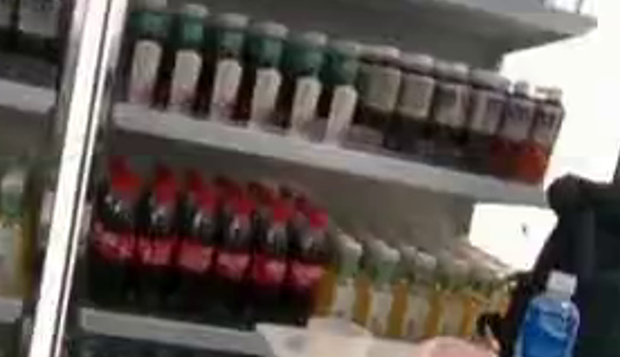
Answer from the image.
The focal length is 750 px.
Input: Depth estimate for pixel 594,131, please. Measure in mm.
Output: Maybe 2069 millimetres.
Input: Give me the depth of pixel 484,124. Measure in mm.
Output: Maybe 1491 millimetres.
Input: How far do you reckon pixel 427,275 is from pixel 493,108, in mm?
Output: My estimate is 339 millimetres.
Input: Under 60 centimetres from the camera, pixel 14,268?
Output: No.
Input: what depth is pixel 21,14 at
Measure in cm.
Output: Roughly 122.2 centimetres.
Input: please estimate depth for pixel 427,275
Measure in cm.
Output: The depth is 146.4 centimetres.
